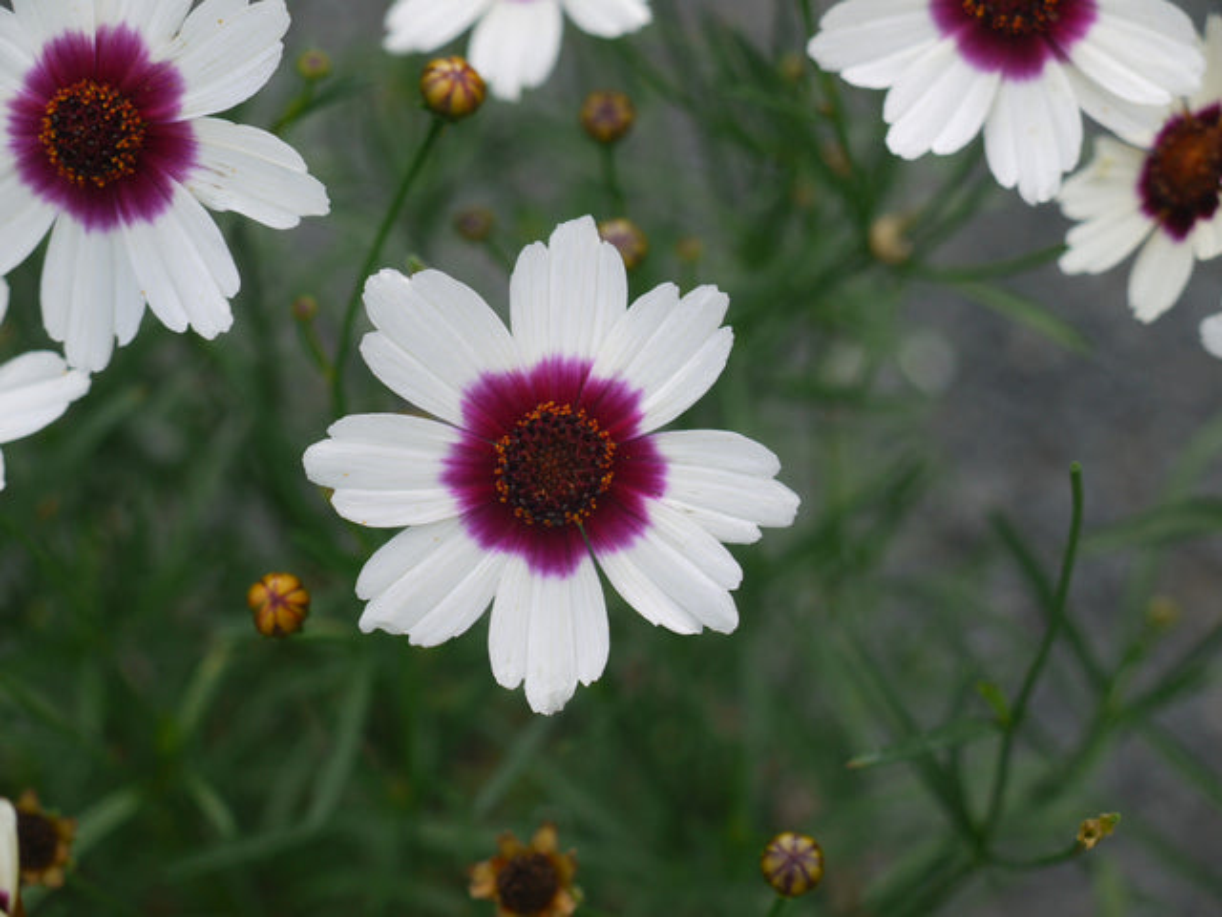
- Determine the distance from the white petal at column 548, row 633 to the white daisy flower at column 547, row 465. Report lengths in m.
- 0.018 m
- Teleop here, how wide is the flower disc florets at column 554, row 465 so I can set the jaws?
[a] 0.077 m
[b] 0.042 m
[c] 0.012 m
[d] 0.023 m
- c
- How far does the purple ring on petal base at column 602, row 509 lie from the point of view of this shot?
[a] 0.206 m
[b] 0.120 m
- a
- Could you tell me the width of the white daisy flower at column 547, row 465?
[a] 0.047 m
[b] 0.071 m
- a
- From this photo, how wide is the white petal at column 548, row 633 (m)?
- 0.012 m
- 0.04 m of clearance, enough for the purple ring on petal base at column 602, row 509?
[a] No
[b] Yes
- b
